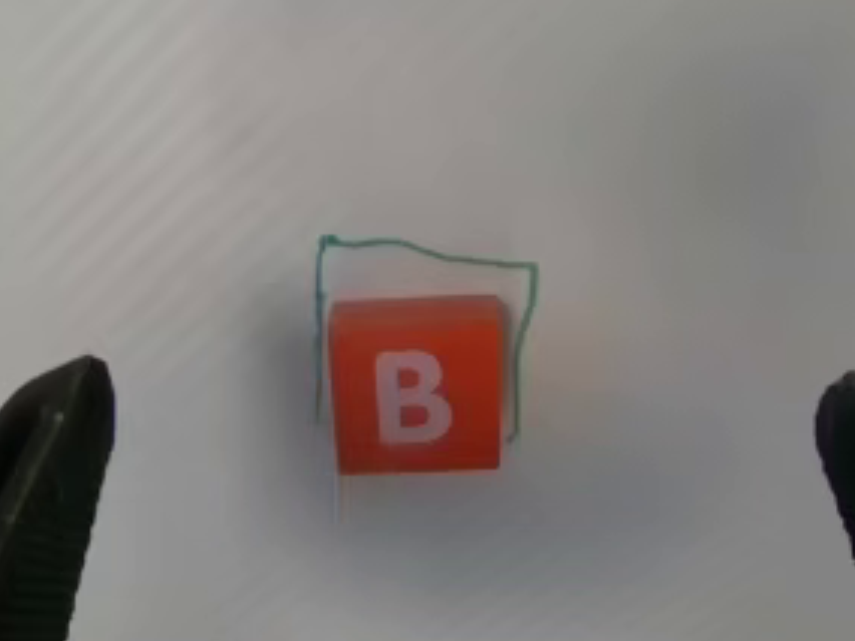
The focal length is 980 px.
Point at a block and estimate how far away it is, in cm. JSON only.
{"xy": [416, 350], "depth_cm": 16.8}
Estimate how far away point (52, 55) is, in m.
0.162
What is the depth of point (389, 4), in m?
0.157
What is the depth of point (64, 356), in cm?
18.4
